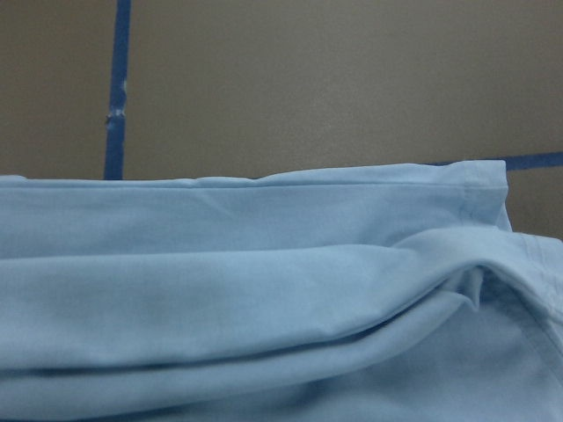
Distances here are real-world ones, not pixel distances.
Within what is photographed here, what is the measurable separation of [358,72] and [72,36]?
7.68 inches

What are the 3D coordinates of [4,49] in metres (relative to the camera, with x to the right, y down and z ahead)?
(-0.182, -0.105, 0.265)

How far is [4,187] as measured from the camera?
20.0 centimetres

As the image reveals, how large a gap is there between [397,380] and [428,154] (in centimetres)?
13.1

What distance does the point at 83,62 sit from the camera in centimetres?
26.2

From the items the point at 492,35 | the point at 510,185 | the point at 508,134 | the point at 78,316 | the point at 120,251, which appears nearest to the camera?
the point at 78,316

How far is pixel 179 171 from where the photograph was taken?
0.223 meters

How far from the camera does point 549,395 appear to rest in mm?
174

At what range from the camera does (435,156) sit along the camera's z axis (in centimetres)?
24.1

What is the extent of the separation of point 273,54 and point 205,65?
0.047 meters

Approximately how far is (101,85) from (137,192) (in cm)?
9.2

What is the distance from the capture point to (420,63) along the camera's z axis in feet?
0.929

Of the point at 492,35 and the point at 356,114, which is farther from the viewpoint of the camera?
the point at 492,35

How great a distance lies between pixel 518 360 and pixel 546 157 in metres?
0.131

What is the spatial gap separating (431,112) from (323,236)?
0.118m

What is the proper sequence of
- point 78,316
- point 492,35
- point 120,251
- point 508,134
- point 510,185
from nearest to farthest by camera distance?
1. point 78,316
2. point 120,251
3. point 510,185
4. point 508,134
5. point 492,35

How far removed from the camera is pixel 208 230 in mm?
203

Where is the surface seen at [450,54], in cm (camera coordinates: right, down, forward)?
(12.0, -11.1, 29.0)

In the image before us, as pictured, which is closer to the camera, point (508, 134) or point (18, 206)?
point (18, 206)

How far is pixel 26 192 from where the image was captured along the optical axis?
0.200m

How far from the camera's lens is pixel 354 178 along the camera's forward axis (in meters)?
0.217

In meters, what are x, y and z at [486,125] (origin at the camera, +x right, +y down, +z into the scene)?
(0.129, -0.053, 0.257)

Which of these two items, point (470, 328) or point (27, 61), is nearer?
point (470, 328)
